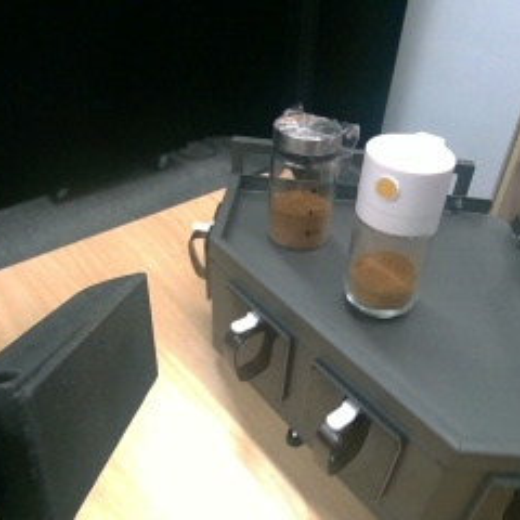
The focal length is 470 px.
**Question:** longest dimension the silver-lidded jar seen at column 304, row 180
I need it in centimetres.
**Answer:** 12.1 cm

**Question:** Is the white-capped jar seen at column 397, row 222 or is the silver-lidded jar seen at column 304, row 180 the farther one from the camera?
**Answer:** The silver-lidded jar

**Question:** How wide is the silver-lidded jar seen at column 304, row 180, for grasping purposes? I need it in centimetres.
**Answer:** 5.8 cm

**Question:** The white-capped jar seen at column 397, row 222 is how far from the silver-lidded jar seen at column 304, row 180? I need it in centimetres.
**Answer:** 11.3 cm

